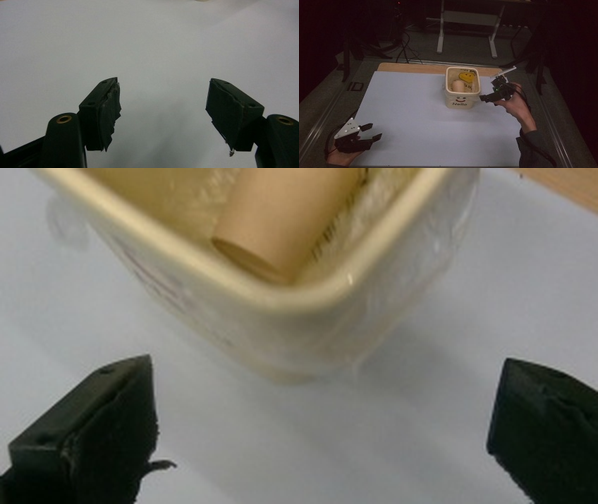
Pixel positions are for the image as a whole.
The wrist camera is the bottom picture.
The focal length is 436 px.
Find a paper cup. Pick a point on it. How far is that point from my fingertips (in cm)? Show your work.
Where the fingertips would meet: at (313, 387), depth ≈ 11.2 cm
Paper cup: at (286, 199), depth ≈ 24.0 cm
Ahead = object depth - fingertip depth = 24.0 - 11.2 = 12.8 cm
Right of the fingertips ≈ -0.5 cm
Down from the fingertips ≈ -9.6 cm
Distance = sqrt(ahead^2 + right^2 + down^2) = sqrt(12.8^2 + (-0.5)^2 + (-9.6)^2) = 16.0 cm
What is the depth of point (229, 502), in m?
0.258
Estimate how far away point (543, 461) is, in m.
0.080
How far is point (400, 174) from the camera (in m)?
0.176
